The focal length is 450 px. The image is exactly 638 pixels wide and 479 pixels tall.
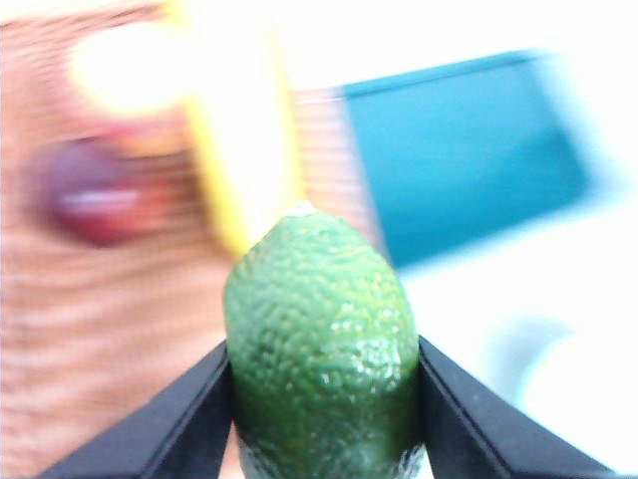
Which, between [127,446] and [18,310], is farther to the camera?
[18,310]

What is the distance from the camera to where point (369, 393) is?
0.09 m

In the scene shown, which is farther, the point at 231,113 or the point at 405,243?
the point at 405,243

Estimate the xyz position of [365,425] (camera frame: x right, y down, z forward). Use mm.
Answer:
(10, 38, 94)

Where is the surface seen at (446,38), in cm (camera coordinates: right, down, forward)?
(11.2, -17.5, 39.8)

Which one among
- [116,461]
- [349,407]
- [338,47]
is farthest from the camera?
[338,47]

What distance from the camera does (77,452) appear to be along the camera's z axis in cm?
7.4

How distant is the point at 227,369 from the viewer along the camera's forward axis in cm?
10.5

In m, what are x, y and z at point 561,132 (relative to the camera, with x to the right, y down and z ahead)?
(0.209, -0.093, 0.393)

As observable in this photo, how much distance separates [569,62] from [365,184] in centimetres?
24.0

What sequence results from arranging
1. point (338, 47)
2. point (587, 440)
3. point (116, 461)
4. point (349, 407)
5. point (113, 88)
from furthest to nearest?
1. point (338, 47)
2. point (587, 440)
3. point (113, 88)
4. point (349, 407)
5. point (116, 461)

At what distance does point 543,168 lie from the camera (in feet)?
1.24

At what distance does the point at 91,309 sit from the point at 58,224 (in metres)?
0.06

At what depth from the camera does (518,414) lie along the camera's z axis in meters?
0.08

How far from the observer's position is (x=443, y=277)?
0.34m

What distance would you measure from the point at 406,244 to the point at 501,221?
8.3 cm

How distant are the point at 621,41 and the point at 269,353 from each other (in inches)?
19.87

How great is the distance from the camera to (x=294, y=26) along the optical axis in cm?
33.6

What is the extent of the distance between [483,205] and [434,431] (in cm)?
28.8

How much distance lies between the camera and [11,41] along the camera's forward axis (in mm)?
273

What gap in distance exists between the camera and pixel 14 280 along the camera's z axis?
267 mm

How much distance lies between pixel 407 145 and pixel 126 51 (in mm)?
207

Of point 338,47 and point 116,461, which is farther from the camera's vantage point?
point 338,47
